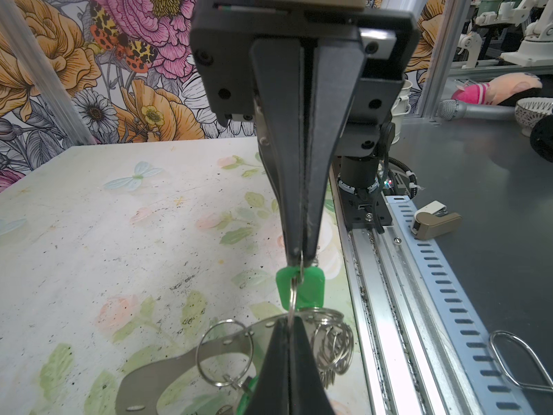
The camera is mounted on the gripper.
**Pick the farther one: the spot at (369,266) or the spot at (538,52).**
The spot at (538,52)

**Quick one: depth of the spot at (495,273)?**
10.9 inches

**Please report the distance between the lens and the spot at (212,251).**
14.0 inches

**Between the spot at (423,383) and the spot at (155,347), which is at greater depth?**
The spot at (155,347)

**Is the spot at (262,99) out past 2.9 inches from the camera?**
Yep

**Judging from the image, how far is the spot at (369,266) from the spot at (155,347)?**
10.5 inches

